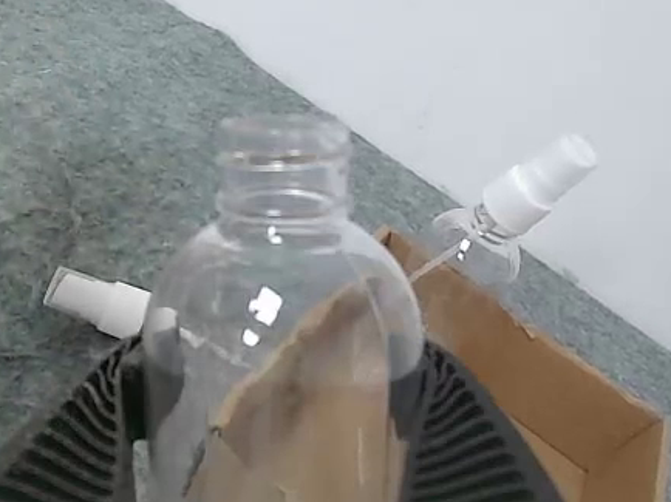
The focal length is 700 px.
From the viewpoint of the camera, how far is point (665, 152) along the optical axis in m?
0.415

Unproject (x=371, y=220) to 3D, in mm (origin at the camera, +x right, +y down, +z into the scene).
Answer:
(22, -19, 425)

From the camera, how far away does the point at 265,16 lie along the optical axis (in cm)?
49.2

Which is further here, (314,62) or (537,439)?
(314,62)

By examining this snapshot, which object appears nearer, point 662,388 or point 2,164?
point 2,164

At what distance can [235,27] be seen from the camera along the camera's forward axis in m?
0.505

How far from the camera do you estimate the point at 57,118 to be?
0.376 m

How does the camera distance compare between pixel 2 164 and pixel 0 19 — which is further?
pixel 0 19

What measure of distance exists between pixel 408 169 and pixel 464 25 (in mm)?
103

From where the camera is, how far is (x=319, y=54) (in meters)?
0.487

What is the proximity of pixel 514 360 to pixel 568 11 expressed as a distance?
206 millimetres

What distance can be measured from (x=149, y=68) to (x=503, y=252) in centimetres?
26.9

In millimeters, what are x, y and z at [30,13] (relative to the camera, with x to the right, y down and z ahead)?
(-198, -154, 434)

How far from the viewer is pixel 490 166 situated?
1.531 ft

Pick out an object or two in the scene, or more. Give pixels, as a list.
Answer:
- open-neck bottle (282,257)

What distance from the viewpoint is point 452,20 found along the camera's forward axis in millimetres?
436

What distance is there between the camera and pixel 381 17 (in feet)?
1.494

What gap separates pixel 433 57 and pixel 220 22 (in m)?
0.166
